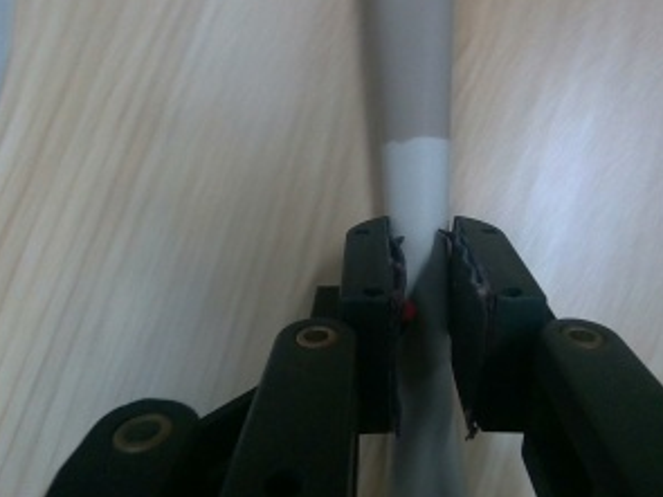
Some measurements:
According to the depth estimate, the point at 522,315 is 7.4 centimeters from the camera.
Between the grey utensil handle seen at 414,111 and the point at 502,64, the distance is 4.0 centimeters.
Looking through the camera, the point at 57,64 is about 13.5 centimeters away.
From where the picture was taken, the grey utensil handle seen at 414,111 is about 10.2 centimeters away.
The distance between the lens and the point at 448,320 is 10.1 centimeters.
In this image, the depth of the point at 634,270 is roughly 11.4 centimeters.
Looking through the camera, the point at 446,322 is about 10.2 centimeters away.
